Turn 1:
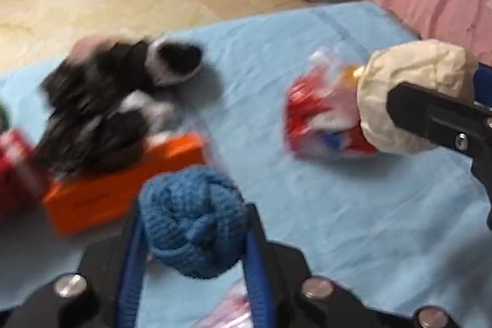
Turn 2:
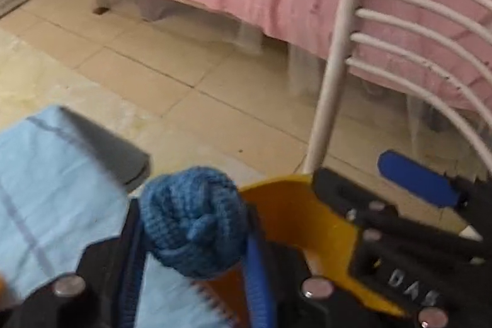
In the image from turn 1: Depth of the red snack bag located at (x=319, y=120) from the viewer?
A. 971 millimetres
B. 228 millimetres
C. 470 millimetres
B. 228 millimetres
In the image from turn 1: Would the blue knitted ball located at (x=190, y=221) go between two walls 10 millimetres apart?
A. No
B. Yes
A. No
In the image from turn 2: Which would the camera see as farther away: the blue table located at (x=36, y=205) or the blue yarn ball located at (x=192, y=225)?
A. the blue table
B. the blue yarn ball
A. the blue table
